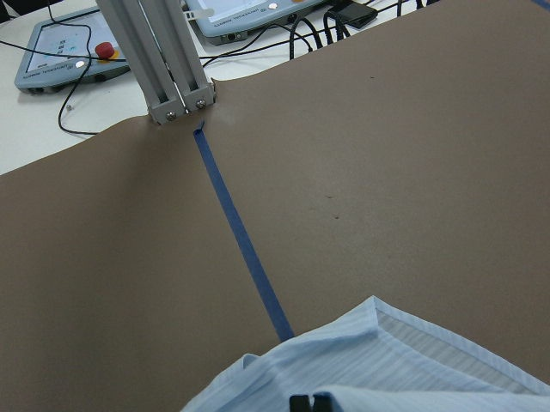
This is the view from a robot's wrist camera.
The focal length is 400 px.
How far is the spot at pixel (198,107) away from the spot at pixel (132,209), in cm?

My estimate is 12.7 centimetres.

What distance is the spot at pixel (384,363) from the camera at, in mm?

Somewhere near 238 millimetres.

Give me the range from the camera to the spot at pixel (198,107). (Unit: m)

The camera is 0.408 metres from the spot at pixel (198,107).

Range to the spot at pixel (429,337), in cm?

The camera is 24.3 centimetres from the spot at pixel (429,337).

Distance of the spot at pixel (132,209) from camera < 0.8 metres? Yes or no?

Yes.

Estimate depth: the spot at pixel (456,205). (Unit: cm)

Close to 30.1 centimetres.

